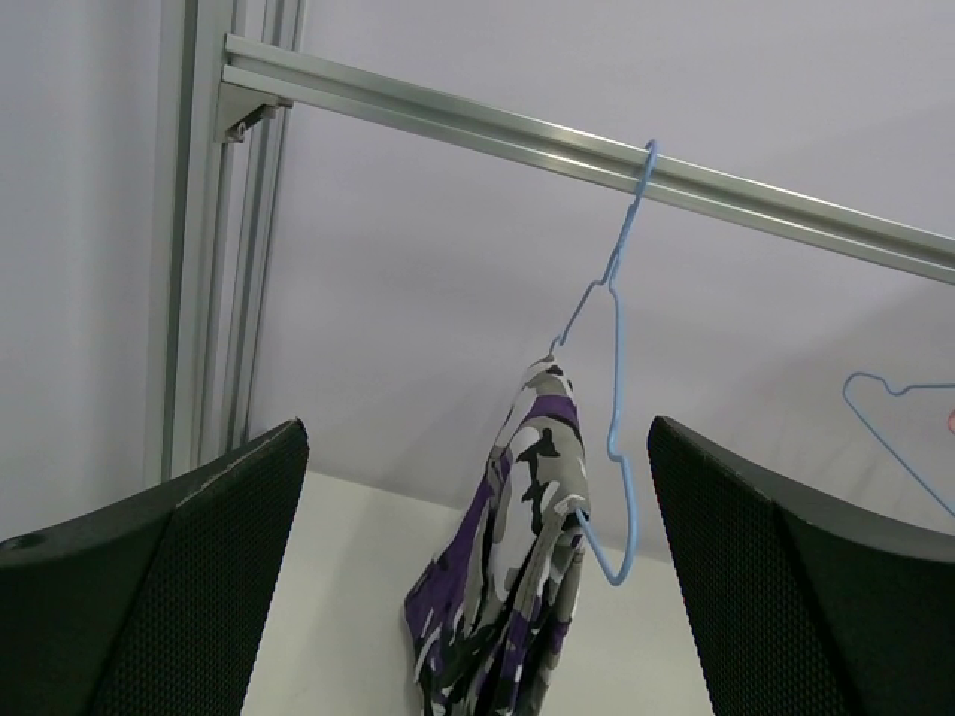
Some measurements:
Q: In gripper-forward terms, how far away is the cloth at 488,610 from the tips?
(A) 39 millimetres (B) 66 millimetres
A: (A) 39 millimetres
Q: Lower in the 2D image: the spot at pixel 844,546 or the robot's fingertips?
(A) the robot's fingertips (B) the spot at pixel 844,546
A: (B) the spot at pixel 844,546
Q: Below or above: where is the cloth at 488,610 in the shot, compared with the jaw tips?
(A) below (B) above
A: (A) below
